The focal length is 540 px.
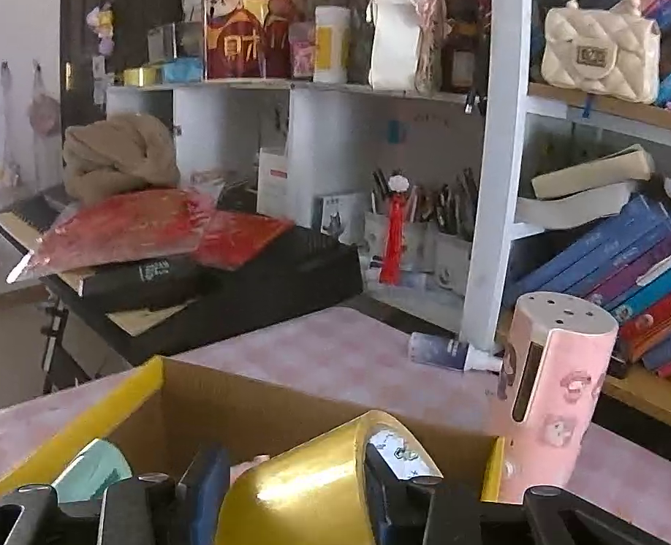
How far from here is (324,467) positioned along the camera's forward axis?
114mm

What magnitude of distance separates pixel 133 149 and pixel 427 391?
869 millimetres

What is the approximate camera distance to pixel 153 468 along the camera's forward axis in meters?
0.365

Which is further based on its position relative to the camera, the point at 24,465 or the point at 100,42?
the point at 100,42

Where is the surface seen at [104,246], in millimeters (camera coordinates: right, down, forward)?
(-369, -47, 822)

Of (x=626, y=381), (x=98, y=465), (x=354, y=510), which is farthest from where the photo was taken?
(x=626, y=381)

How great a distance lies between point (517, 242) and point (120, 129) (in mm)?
921

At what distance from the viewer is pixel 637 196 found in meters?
0.546

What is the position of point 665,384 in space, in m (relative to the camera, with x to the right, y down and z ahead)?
(0.378, 0.116, 0.529)

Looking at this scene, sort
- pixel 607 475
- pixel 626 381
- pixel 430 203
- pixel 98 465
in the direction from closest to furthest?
pixel 98 465 → pixel 607 475 → pixel 626 381 → pixel 430 203

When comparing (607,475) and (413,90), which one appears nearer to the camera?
(607,475)

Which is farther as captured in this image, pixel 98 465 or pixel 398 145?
pixel 398 145

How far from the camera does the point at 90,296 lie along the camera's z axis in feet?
2.124

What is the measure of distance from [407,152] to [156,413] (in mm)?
764

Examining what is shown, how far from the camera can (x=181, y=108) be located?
112.3 centimetres

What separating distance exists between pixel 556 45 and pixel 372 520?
1.745ft

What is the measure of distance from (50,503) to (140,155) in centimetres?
114.1

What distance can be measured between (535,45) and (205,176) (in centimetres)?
83.0

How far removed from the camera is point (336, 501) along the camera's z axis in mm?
106

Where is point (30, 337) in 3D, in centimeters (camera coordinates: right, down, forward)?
(-130.7, 25.7, 207.6)

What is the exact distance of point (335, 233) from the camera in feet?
3.157

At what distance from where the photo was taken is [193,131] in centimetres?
116.5

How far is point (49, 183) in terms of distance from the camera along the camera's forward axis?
2338 millimetres
